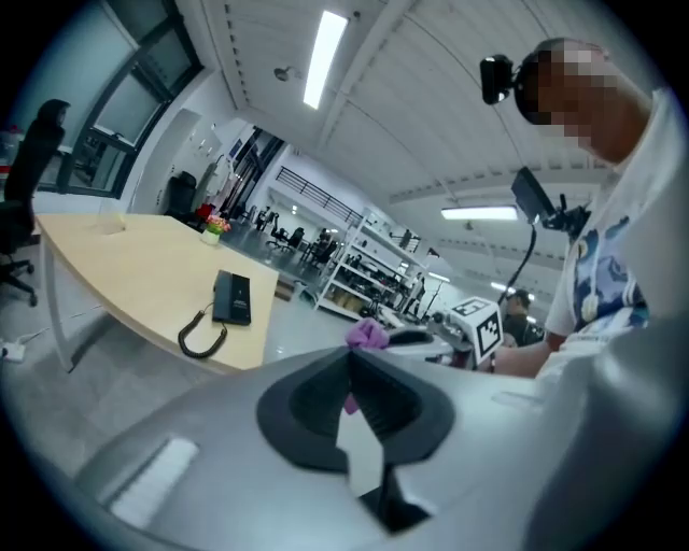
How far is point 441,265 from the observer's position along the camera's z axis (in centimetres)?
424.1

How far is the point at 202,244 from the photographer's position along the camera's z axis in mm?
800

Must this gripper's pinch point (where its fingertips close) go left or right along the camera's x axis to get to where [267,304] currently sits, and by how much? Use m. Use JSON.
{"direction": "left", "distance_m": 0.347}

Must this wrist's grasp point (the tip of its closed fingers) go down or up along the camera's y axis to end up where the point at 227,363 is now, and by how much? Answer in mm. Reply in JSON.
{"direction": "down", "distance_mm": 153}

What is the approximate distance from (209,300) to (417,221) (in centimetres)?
407.1

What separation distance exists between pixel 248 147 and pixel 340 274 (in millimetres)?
4493

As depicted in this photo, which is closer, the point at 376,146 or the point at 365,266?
the point at 376,146

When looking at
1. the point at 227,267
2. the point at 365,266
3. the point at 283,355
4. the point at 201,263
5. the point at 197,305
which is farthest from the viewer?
the point at 365,266

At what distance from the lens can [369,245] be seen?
3310 mm

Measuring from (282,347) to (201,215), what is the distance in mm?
3171

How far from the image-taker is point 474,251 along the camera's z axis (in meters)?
3.045

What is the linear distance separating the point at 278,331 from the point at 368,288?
79.09 inches

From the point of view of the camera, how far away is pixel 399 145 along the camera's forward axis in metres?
1.852

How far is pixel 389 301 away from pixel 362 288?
760 mm

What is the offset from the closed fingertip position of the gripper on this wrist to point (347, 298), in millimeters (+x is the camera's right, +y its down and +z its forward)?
(7, 510, 3094)

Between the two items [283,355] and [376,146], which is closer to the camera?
[283,355]

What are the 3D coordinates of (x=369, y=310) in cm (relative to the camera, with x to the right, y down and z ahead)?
(49.2, 84.6, 334.7)

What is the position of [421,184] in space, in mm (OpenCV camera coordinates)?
(1257, -1444, 2402)

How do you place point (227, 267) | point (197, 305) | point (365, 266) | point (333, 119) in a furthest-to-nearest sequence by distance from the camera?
point (365, 266), point (333, 119), point (227, 267), point (197, 305)

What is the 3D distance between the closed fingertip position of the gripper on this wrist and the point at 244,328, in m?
0.460

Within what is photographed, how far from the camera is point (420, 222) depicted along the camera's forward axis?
3661 mm

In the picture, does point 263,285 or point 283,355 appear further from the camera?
point 283,355

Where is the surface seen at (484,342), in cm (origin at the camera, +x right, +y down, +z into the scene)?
(19.3, 10.1, 17.5)

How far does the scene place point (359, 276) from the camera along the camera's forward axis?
10.545 ft

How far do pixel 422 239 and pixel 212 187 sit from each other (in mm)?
4820

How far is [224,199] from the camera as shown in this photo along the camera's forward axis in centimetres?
306.3

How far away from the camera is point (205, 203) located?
8.549ft
